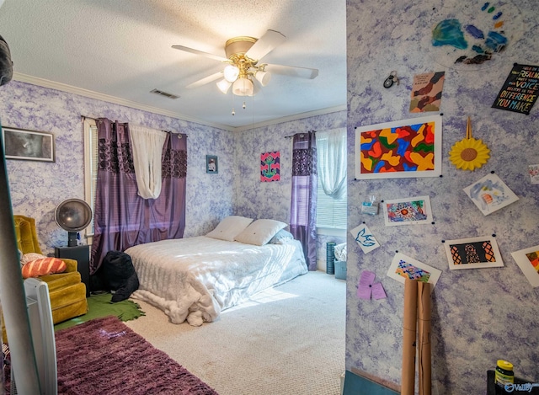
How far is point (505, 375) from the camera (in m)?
0.93
